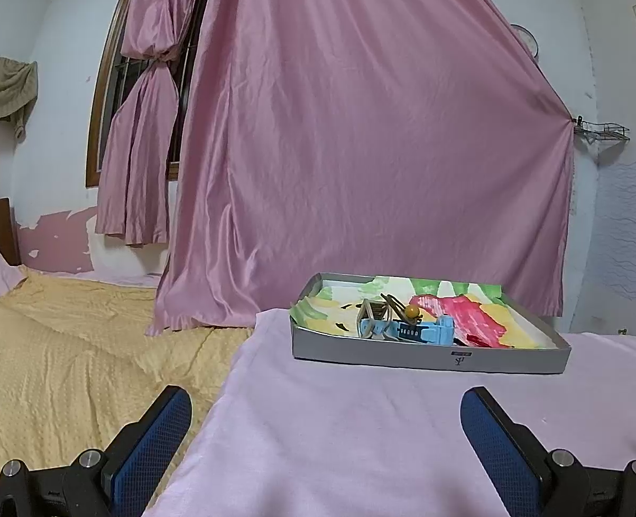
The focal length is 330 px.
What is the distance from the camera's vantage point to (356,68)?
108.8 centimetres

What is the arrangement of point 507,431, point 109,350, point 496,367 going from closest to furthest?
point 507,431
point 496,367
point 109,350

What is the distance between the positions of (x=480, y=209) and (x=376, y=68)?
666mm

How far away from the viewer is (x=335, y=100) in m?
1.104

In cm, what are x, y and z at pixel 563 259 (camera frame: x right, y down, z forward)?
(105.3, -3.0, 111.4)

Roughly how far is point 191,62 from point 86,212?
3.201 ft

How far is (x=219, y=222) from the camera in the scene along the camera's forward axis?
107.7cm

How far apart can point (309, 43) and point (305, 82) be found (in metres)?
0.190

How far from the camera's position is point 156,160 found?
1350 millimetres

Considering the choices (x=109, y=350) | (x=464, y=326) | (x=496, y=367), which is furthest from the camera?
(x=109, y=350)

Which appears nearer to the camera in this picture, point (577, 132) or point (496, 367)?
point (496, 367)

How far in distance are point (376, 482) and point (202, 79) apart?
1275 millimetres

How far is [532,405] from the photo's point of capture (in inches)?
9.85

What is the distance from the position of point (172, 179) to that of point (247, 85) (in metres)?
0.587

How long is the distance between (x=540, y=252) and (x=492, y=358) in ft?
3.559

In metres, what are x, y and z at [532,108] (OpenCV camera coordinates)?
(0.860, -0.646, 1.017)

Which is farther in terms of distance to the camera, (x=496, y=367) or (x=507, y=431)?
(x=496, y=367)

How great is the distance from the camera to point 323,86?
1.097m

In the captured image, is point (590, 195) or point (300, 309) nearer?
point (300, 309)

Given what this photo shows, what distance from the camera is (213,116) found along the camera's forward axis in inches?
43.57

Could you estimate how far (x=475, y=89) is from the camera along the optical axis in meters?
1.040

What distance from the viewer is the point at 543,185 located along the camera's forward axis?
3.470 feet

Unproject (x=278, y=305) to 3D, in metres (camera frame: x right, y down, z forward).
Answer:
(-0.123, 0.146, 1.010)
